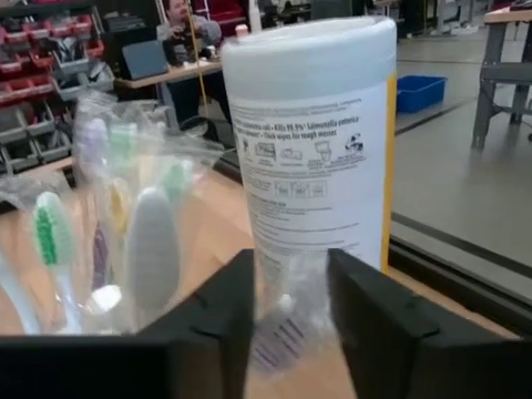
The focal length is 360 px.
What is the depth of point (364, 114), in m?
0.196
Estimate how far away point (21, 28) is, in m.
1.751
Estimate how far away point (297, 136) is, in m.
0.199
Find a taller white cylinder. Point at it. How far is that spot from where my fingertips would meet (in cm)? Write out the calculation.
Where the fingertips would meet: at (290, 263), depth ~ 10.9 cm
Taller white cylinder: at (311, 78), depth ~ 18.2 cm
Ahead = object depth - fingertip depth = 18.2 - 10.9 = 7.3 cm
Right of the fingertips ~ 1.8 cm
Down from the fingertips ~ -8.2 cm
Distance = sqrt(ahead**2 + right**2 + down**2) = sqrt(7.3**2 + 1.8**2 + (-8.2)**2) = 11.1 cm
